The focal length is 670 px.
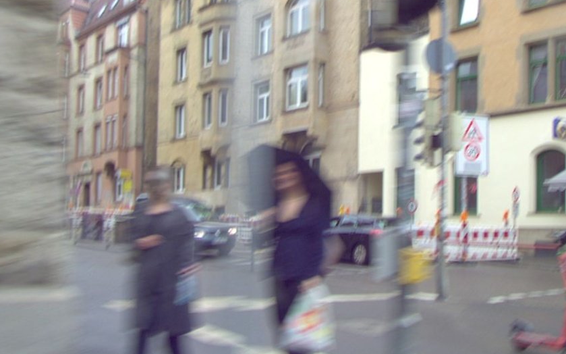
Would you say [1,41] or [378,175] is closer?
[1,41]

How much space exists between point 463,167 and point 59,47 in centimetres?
1951

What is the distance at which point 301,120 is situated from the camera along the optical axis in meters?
31.9

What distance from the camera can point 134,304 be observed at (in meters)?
5.04

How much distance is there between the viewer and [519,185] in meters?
24.0

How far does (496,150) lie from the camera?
979 inches

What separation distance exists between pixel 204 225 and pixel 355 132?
2562 centimetres

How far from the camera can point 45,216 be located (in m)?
4.75

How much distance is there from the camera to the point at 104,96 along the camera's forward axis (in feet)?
162

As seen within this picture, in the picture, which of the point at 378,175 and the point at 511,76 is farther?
the point at 378,175

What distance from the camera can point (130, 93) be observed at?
47.7 metres

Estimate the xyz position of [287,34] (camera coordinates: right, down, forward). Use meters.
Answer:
(0.01, -0.41, 2.03)

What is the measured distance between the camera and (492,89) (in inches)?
990

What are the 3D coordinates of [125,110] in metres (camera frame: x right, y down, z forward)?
(-11.18, -4.49, 47.86)

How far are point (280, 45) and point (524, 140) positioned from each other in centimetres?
2365

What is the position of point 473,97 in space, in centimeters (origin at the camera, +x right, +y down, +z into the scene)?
(800, -319, 2845)

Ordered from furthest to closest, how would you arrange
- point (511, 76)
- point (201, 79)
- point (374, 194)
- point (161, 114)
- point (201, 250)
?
point (161, 114), point (201, 79), point (374, 194), point (511, 76), point (201, 250)

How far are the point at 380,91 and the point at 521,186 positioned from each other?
929 cm

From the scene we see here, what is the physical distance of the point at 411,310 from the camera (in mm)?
9401

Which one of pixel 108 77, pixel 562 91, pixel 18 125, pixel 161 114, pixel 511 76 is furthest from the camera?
pixel 18 125

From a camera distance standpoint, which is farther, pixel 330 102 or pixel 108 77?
pixel 108 77

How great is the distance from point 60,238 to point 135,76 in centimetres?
4391

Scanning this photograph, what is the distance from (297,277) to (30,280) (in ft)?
20.2
